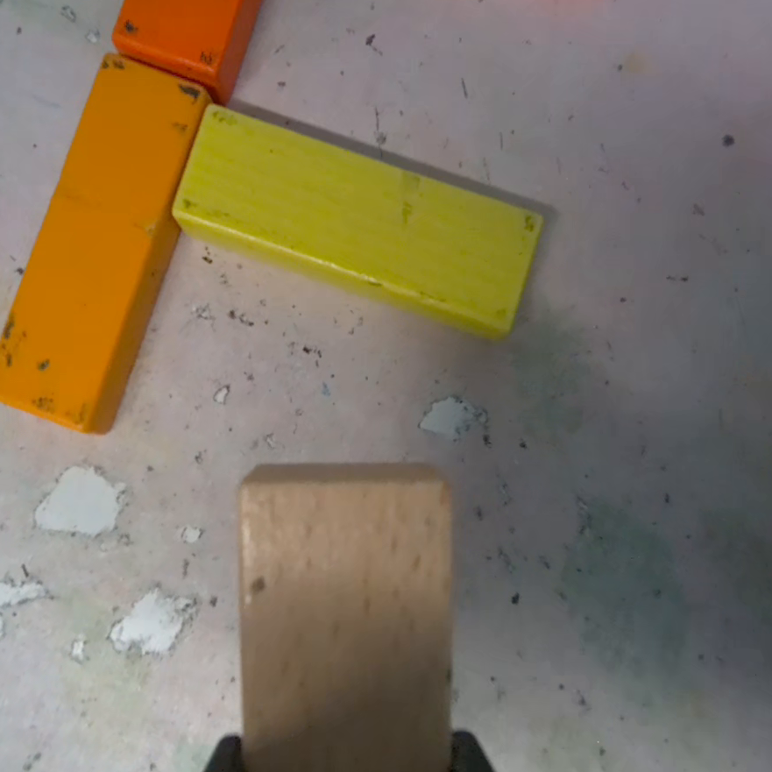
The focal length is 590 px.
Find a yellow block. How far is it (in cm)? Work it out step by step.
Position in the image: (416, 243)
Endpoints: (187, 166), (525, 279)
Span in pixels = sqrt((525 - 187)^2 + (279 - 166)^2) = 356 px
True span ≈ 8.9 cm
Distance = focal length * true span / span in pixels = 590 * 8.9 / 356 = 14.8 cm
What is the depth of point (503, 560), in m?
0.16
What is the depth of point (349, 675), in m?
0.08
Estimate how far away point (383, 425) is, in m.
0.16
